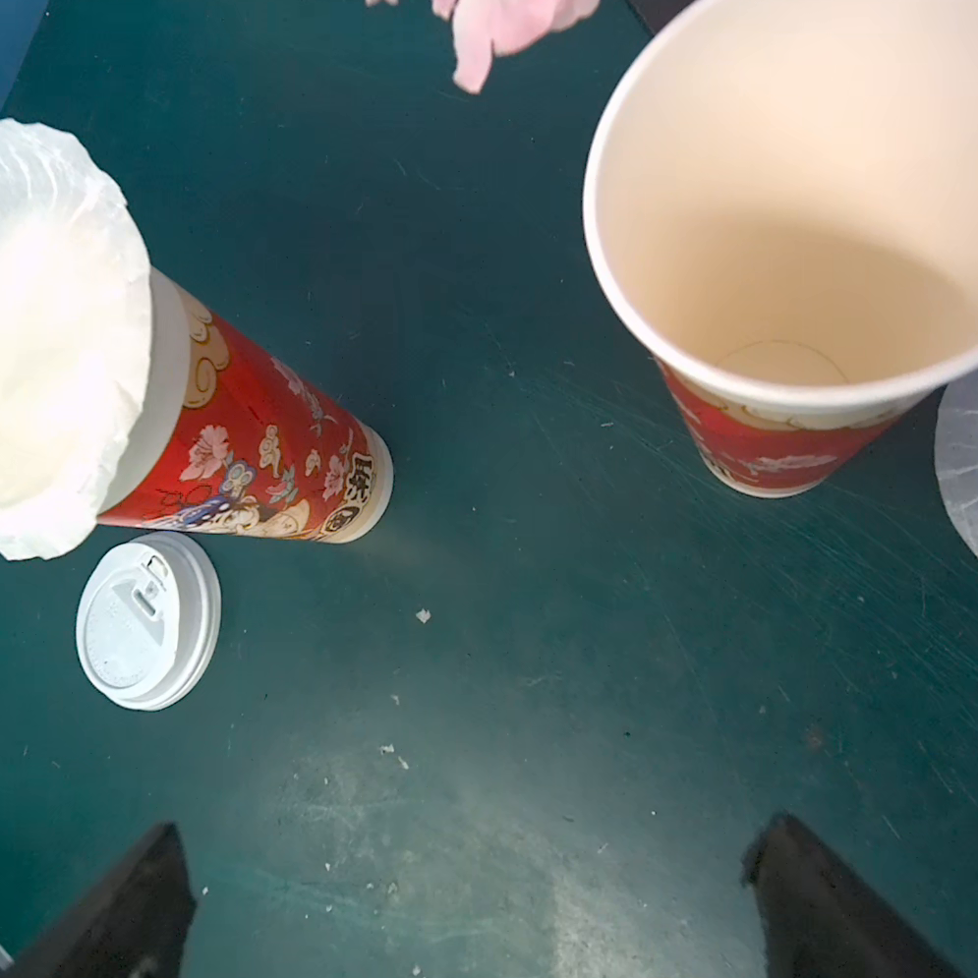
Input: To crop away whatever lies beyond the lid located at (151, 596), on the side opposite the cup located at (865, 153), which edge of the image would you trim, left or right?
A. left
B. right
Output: A
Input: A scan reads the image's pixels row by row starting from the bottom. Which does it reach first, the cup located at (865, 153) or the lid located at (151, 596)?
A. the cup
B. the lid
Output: B
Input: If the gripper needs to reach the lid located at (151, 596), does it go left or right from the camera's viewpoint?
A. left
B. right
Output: A
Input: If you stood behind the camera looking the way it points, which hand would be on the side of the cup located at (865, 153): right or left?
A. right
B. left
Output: A
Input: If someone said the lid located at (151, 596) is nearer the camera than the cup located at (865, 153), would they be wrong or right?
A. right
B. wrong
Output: B
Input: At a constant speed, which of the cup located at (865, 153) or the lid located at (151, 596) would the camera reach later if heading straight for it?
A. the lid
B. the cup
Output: A
